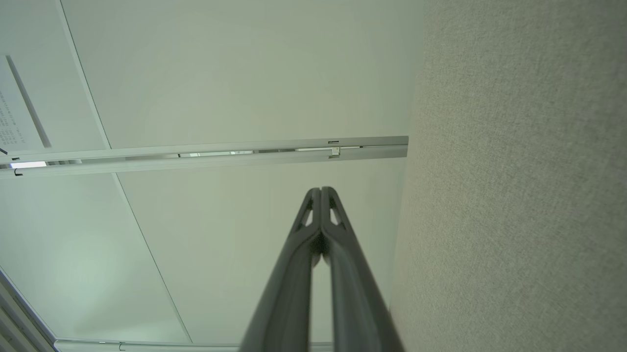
nearer to lens (the spot at (x=319, y=126) / the spot at (x=50, y=220)):
the spot at (x=319, y=126)
nearer to lens (the spot at (x=410, y=49) / the spot at (x=437, y=85)):
the spot at (x=437, y=85)
nearer to lens (the spot at (x=525, y=324) / the spot at (x=46, y=78)):
the spot at (x=525, y=324)
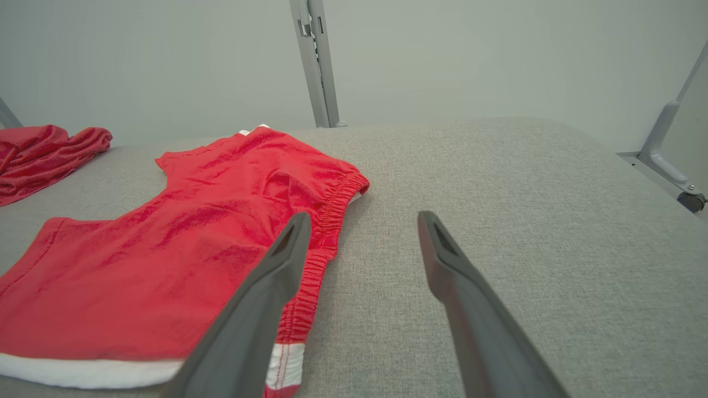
nearer to lens (the spot at (x=176, y=306) / the spot at (x=639, y=48)):
the spot at (x=176, y=306)
nearer to lens (the spot at (x=374, y=95) / the spot at (x=86, y=364)):
the spot at (x=86, y=364)
nearer to lens (the spot at (x=78, y=268) / the spot at (x=196, y=280)):
the spot at (x=196, y=280)
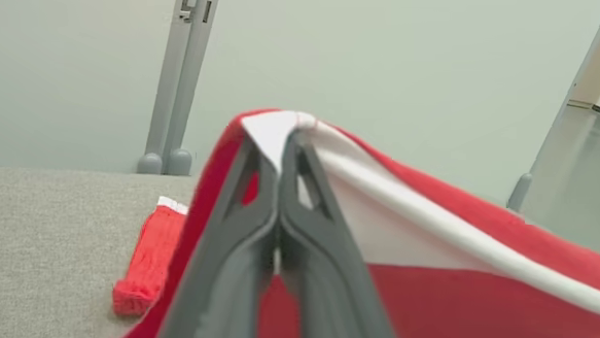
nearer to lens (the spot at (x=93, y=323) / the spot at (x=496, y=170)):
the spot at (x=93, y=323)
nearer to lens (the spot at (x=153, y=100) / the spot at (x=470, y=173)):
the spot at (x=153, y=100)
nearer to lens (the spot at (x=368, y=72) / the spot at (x=532, y=112)):
the spot at (x=368, y=72)
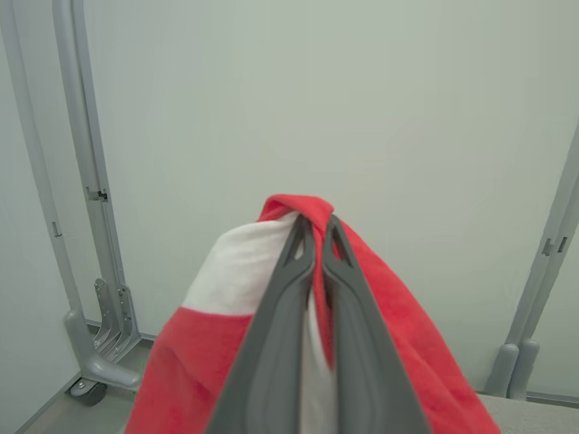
nearer to lens (the spot at (x=193, y=220) / the spot at (x=564, y=159)):
the spot at (x=564, y=159)
nearer to lens (the spot at (x=58, y=235) / the spot at (x=337, y=91)):
the spot at (x=337, y=91)
